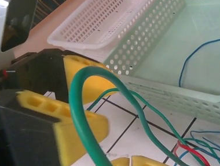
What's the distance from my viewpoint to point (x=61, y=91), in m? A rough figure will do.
0.25 m
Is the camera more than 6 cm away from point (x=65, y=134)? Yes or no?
Yes
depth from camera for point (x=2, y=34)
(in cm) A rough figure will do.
17 cm
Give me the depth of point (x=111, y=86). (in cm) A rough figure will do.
23 cm
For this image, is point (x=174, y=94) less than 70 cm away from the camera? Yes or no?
Yes
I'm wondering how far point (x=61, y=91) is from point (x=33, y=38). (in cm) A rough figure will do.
57 cm
